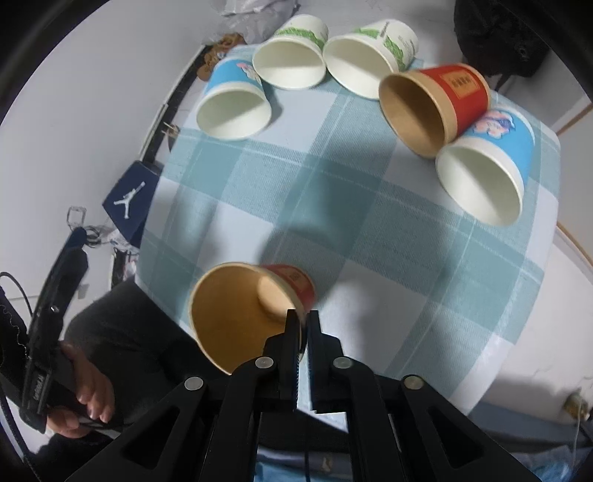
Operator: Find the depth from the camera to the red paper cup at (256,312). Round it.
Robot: 17 centimeters
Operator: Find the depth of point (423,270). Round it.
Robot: 16 centimeters
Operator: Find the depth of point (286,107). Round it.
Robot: 20 centimeters
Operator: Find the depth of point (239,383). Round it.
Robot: 6 centimeters
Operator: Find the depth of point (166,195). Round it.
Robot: 25 centimeters
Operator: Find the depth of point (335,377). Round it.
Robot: 7 centimeters
